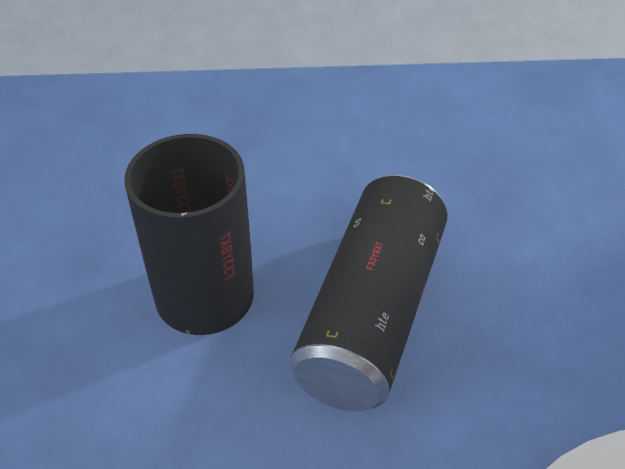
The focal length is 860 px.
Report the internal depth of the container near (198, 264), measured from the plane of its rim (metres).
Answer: 0.090 m
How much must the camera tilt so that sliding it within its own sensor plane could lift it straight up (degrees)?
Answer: 48°
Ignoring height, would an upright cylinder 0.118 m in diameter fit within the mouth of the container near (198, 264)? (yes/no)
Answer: no
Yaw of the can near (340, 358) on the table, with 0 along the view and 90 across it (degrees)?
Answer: 20°
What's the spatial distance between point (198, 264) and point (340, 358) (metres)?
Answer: 0.087 m
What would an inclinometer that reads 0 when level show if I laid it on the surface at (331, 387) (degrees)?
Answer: 90°
